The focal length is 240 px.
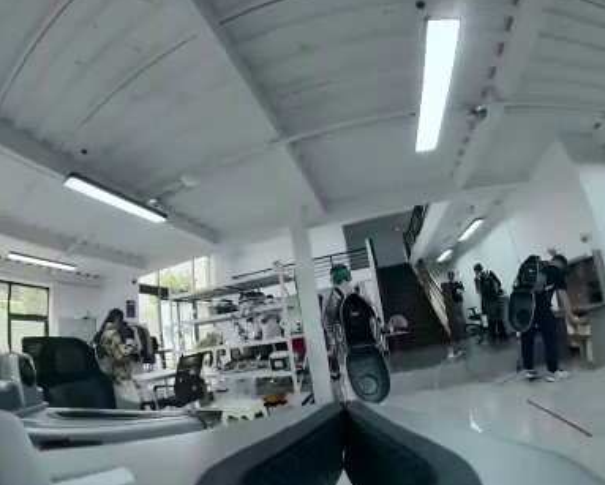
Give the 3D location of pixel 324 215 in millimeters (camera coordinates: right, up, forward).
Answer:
(332, 417, 3705)

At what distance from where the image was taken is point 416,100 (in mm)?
1948

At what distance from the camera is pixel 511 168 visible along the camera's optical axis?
276.4cm

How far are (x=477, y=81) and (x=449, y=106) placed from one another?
370mm

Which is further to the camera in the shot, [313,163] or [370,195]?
[370,195]

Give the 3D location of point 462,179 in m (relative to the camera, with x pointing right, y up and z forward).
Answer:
(2.161, 0.960, 2.884)

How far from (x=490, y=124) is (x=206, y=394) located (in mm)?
4648

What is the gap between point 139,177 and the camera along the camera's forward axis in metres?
2.581

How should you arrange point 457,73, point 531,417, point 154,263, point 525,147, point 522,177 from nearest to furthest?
point 531,417
point 457,73
point 525,147
point 522,177
point 154,263

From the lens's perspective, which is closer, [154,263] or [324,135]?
[324,135]

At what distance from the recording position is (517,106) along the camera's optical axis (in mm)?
1790

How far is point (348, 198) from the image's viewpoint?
11.855 feet

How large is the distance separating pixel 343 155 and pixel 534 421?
3.180m

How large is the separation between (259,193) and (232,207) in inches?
20.69

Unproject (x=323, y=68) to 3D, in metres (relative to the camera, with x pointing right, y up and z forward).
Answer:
(0.111, 1.345, 1.700)

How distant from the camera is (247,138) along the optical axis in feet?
7.674

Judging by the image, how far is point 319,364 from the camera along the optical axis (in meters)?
2.998

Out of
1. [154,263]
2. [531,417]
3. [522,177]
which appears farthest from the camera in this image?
[154,263]

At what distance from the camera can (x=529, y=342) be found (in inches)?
71.03

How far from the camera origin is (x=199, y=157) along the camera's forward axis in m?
2.488

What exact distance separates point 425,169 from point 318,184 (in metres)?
1.467

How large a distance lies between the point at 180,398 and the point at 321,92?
3530 millimetres

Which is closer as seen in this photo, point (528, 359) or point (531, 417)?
point (531, 417)
